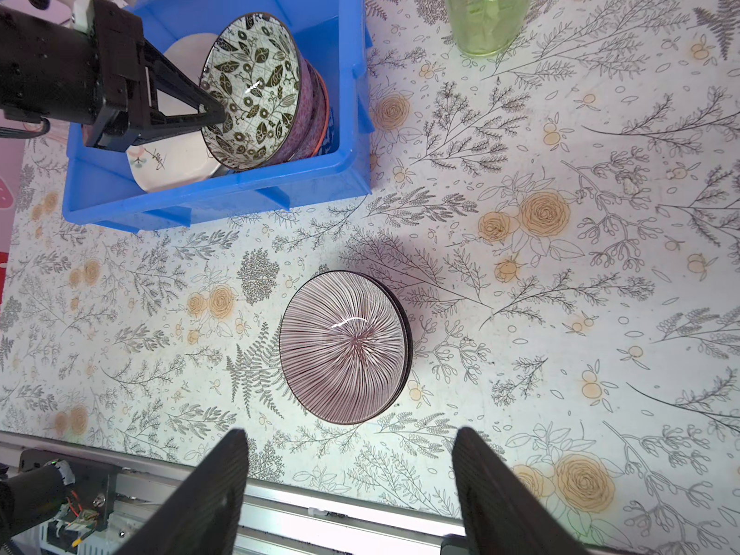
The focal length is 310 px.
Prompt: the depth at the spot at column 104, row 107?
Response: 19.5 centimeters.

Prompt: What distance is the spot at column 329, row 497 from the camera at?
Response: 31.2 centimeters.

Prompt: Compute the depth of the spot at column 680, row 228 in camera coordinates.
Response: 25.6 centimeters.

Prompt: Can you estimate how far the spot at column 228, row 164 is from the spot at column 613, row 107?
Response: 33.9 centimeters.

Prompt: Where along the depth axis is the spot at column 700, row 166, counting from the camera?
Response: 25.7 centimeters.

